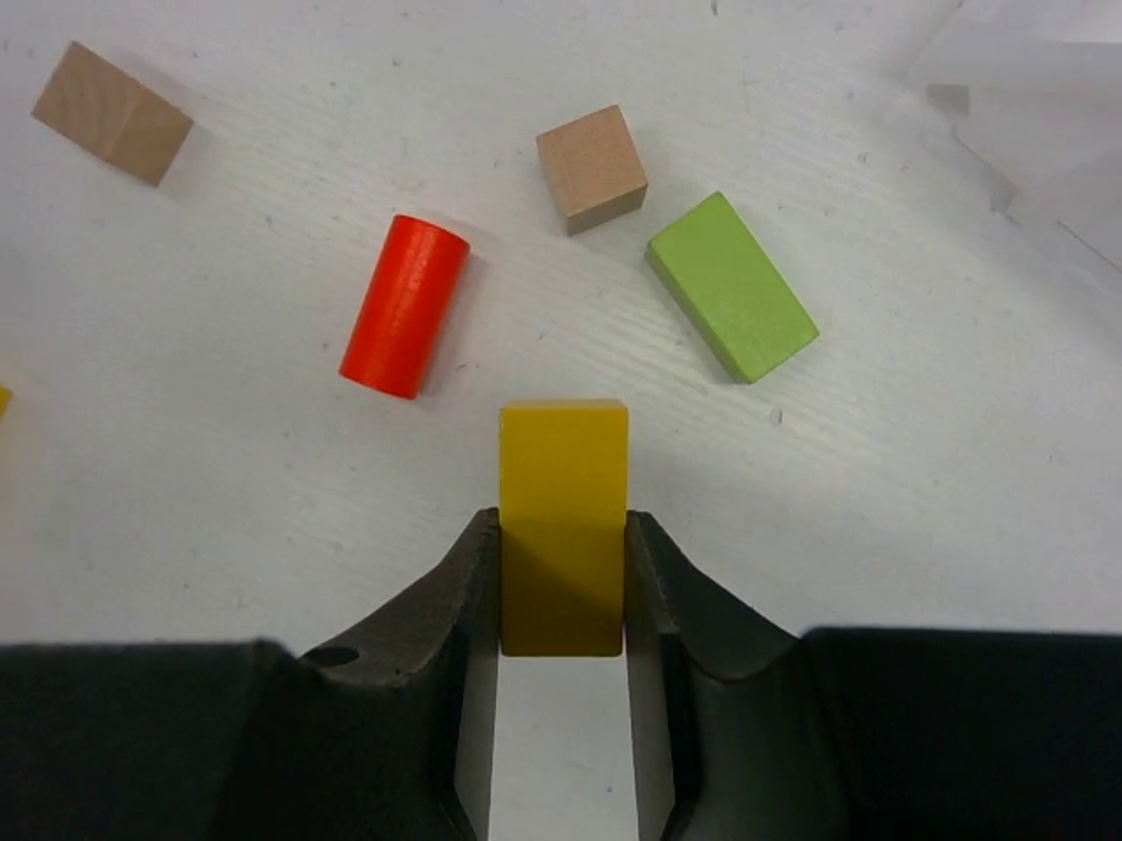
The red cylinder — how wide is it in reality (mm)? Roughly is fine. Digits only.
22
quick check: the long yellow block near x=563, y=447 or the plain brown block near x=92, y=104 closer to cam?
long yellow block
Does the long yellow block near x=563, y=447 surpass 10mm in width? Reply YES or NO.
YES
Estimate the physical length of the red cylinder from the picture. Use mm. Roughly is fine. Digits only.
48
Give me the depth of the red cylinder. Use mm. Roughly is fine. Digits only.
192
